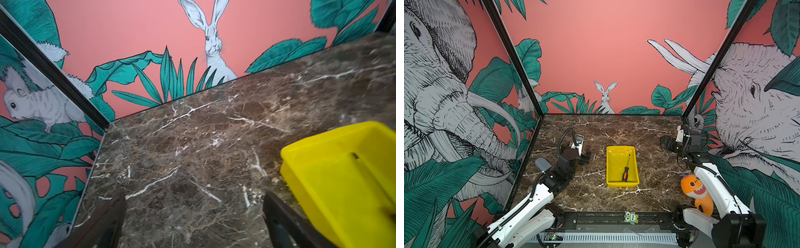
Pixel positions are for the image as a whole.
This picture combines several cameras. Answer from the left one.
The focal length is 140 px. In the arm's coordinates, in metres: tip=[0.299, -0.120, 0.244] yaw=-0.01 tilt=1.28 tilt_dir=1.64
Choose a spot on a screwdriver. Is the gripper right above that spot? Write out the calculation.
Screwdriver: pixel (355, 155)
Where the gripper would land: (224, 247)
Gap right in the image ≈ 0.286 m
Gap up in the image ≈ 0.122 m
Image right, in the arm's axes = (cos(yaw), sin(yaw)) = (cos(-0.01), sin(-0.01)) = (1.000, -0.010)
Image up, in the arm's axes = (-sin(yaw), cos(yaw)) = (0.010, 1.000)
Move = gap right × image right + gap up × image up = 0.286 × (1.000, -0.010) + 0.122 × (0.010, 1.000) = (0.287, 0.119) m
New position = tip + move = (0.299, -0.120) + (0.287, 0.119) = (0.586, -0.001) m
Length of the move = √(0.287² + 0.119²) = 0.311 m
Lined up (within 0.02 m)? 0.311 ≥ 0.02, so no
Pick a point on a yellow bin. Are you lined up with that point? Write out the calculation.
Yellow bin: pixel (321, 139)
Where the gripper would land: (224, 247)
Gap right in the image ≈ 0.204 m
Gap up in the image ≈ 0.127 m
Image right, in the arm's axes = (cos(yaw), sin(yaw)) = (cos(-0.01), sin(-0.01)) = (1.000, -0.010)
Image up, in the arm's axes = (-sin(yaw), cos(yaw)) = (0.010, 1.000)
Move = gap right × image right + gap up × image up = 0.204 × (1.000, -0.010) + 0.127 × (0.010, 1.000) = (0.205, 0.125) m
New position = tip + move = (0.299, -0.120) + (0.205, 0.125) = (0.504, 0.005) m
Length of the move = √(0.205² + 0.125²) = 0.240 m
Lined up (within 0.02 m)? 0.240 ≥ 0.02, so no
